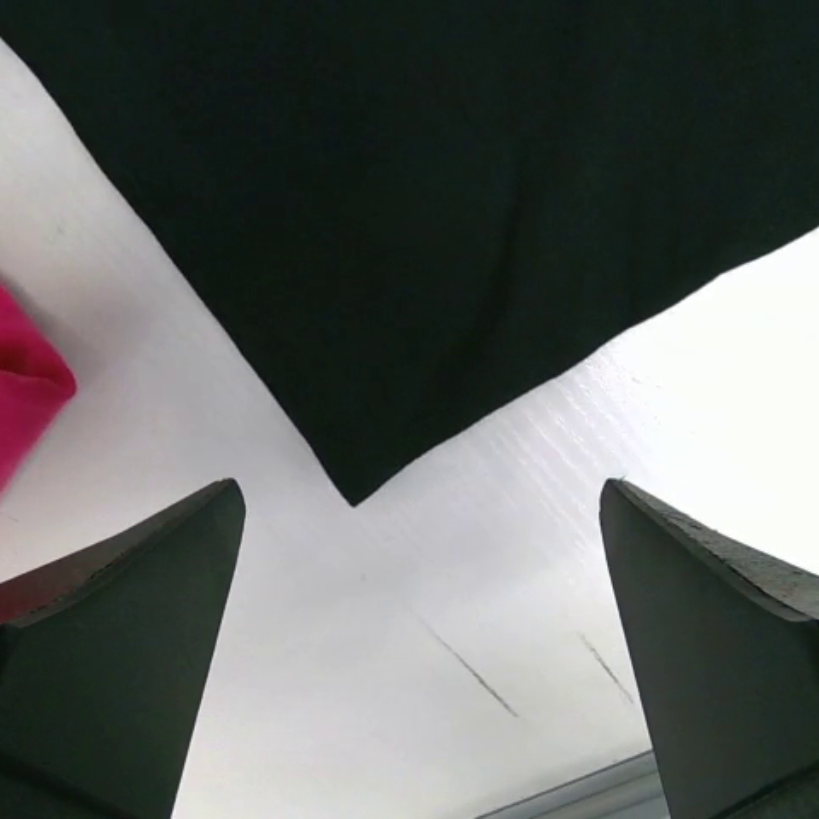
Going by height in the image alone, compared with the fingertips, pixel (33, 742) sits lower.
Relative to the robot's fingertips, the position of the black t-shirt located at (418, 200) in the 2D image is higher.
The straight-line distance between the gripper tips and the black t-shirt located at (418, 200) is 7.4 centimeters.
